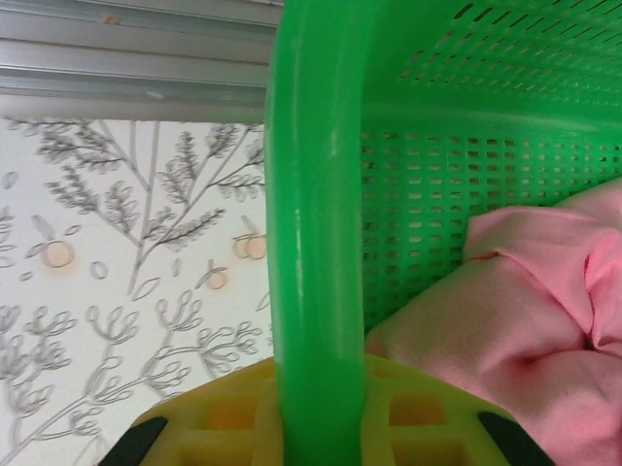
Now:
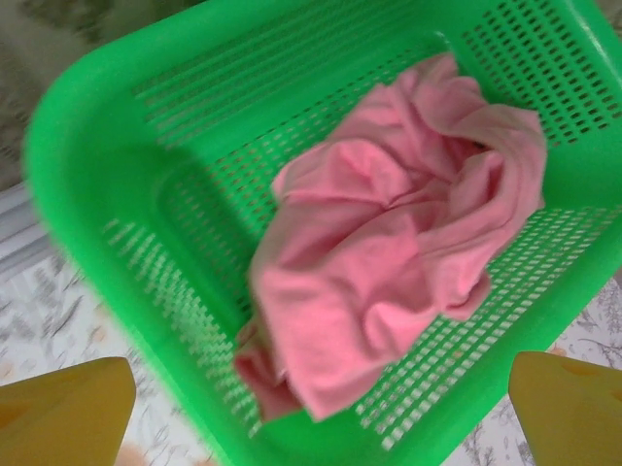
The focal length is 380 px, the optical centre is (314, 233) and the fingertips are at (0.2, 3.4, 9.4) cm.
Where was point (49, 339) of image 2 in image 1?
[148, 247]
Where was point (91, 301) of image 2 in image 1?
[233, 225]
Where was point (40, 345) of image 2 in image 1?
[137, 249]
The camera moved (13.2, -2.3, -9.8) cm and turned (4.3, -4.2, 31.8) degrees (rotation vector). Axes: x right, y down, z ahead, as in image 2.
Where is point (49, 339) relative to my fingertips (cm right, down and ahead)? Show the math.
In image 1: (148, 247)
Lens distortion: small
Without the rotation = (148, 247) rotated by (-4.3, 4.2, -31.8) degrees = (216, 351)
Disparity in x = 216 - 49 = 167 px
Pixels from centre = 216 - 314 = -98 px
Depth = (focal length * move right - pixels from centre * move ahead) / disparity = (380 * 13.2 - (-98) * (-9.8)) / 167 = (5016 - 960.4) / 167 = 4055.6 / 167 = 24.3 cm
Right of the camera ≈ -17.2 cm
Down from the camera ≈ 6.9 cm
From the fingertips = (right, down, depth) - fingertips = (-17.2, 6.9, 24.3) - (0.2, 3.4, 9.4) = (-17.4, 3.5, 14.9) cm
Between the fingers? no
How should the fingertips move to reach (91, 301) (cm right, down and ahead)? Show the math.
In image 1: (233, 225)
Lens distortion: small
Without the rotation = (233, 225) rotated by (-4.3, 4.2, -31.8) degrees = (276, 288)
Disparity in x = 276 - 91 = 185 px
Pixels from centre = 276 - 314 = -38 px
Depth = (focal length * move right - pixels from centre * move ahead) / disparity = (380 * 13.2 - (-38) * (-9.8)) / 185 = (5016 - 372.4) / 185 = 4643.6 / 185 = 25.1 cm
Right of the camera ≈ -14.9 cm
Down from the camera ≈ 4.5 cm
From the fingertips = (right, down, depth) - fingertips = (-14.9, 4.5, 25.1) - (0.2, 3.4, 9.4) = (-15.1, 1.1, 15.7) cm
Between the fingers? no
